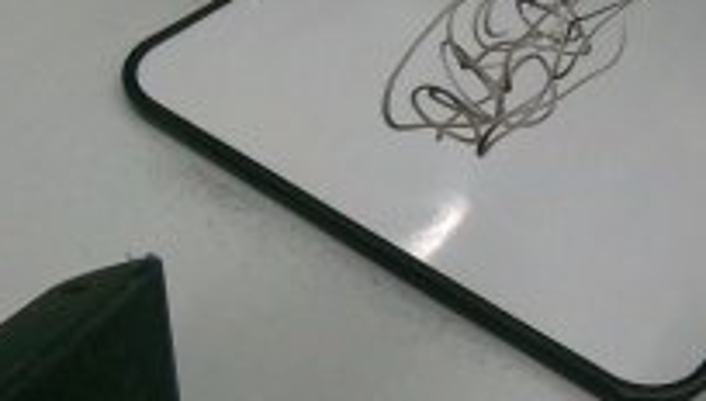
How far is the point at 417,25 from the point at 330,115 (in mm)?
45

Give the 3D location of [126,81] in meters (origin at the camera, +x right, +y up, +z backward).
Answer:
(-0.055, 0.029, -0.199)

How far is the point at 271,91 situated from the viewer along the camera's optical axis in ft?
0.649

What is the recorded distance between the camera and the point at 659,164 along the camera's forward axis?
0.182 m

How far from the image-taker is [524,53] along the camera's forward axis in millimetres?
211

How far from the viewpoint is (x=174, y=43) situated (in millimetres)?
211

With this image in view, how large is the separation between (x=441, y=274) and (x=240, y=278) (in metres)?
0.042

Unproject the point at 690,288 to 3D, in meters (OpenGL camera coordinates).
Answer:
(0.075, -0.019, -0.157)

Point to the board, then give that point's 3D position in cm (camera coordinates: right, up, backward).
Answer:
(638, 219), at (6.8, -0.4, -17.0)

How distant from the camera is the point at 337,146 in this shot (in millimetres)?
185

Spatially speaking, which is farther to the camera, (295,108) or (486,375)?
(295,108)

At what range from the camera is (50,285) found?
6.39 inches

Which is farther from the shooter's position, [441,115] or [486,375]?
[441,115]

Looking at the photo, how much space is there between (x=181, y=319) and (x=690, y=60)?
0.158 meters

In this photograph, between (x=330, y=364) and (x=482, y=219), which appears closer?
(x=330, y=364)

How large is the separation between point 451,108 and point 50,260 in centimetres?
9.9

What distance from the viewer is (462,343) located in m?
0.151

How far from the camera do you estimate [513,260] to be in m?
0.162
